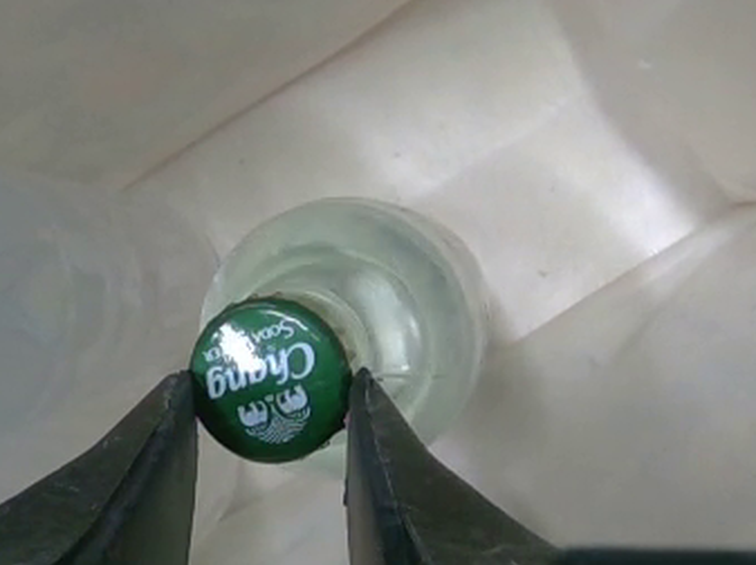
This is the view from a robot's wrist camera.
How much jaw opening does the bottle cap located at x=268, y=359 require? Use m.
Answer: In reality, the bottle cap located at x=268, y=359 is 0.025 m wide.
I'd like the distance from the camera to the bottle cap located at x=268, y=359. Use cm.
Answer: The range from the camera to the bottle cap located at x=268, y=359 is 14.1 cm.
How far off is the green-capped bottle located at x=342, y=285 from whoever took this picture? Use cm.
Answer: Relative to the camera, the green-capped bottle located at x=342, y=285 sits at a depth of 19.8 cm.
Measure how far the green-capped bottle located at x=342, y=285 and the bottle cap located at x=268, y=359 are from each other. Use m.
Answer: The estimated distance from the bottle cap located at x=268, y=359 to the green-capped bottle located at x=342, y=285 is 0.060 m.
